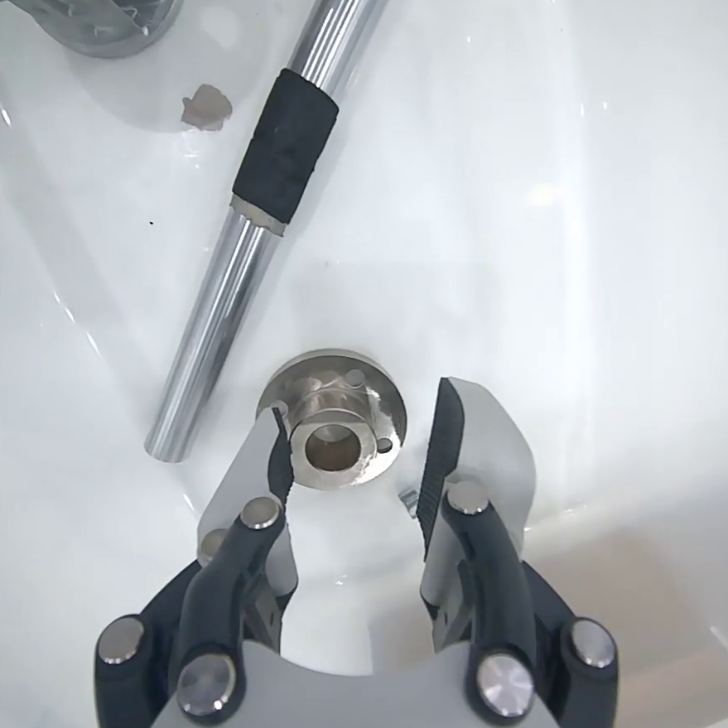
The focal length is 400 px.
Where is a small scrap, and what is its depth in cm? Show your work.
Location: (208, 108)
Opposite edges: (190, 125), (222, 93)
Apparent size = sqrt((222 - 190)**2 + (125 - 93)**2) = 45 px
Real size ~ 1.4 cm
Distance from the camera = focal length * real size / apparent size = 400 * 1.4 / 45 = 12.4 cm
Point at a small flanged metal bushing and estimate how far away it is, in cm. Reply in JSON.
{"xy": [332, 438], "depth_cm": 14.3}
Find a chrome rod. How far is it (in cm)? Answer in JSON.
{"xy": [243, 229], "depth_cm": 11.8}
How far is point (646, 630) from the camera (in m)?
0.147
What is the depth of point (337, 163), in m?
0.124
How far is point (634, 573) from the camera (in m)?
0.165
